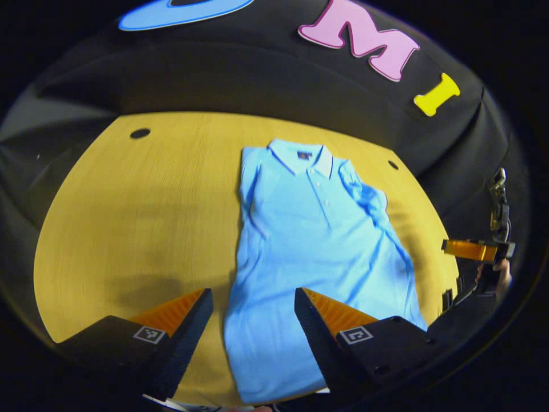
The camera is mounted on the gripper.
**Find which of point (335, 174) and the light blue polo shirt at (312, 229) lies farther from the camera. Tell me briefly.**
The more distant is point (335, 174).

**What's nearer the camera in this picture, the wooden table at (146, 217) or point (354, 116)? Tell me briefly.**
The wooden table at (146, 217), it seems.

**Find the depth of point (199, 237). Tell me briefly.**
23.1 cm from the camera.

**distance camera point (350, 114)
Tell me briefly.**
I'd say 50.6 cm.

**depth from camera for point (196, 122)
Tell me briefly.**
Somewhere near 41.2 cm.

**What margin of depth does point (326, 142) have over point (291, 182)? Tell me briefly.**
The gap is 17.9 cm.

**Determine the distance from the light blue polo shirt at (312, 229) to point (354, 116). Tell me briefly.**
49.4 cm or so.

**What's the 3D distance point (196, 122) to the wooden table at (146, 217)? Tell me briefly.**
33.4 cm or so.

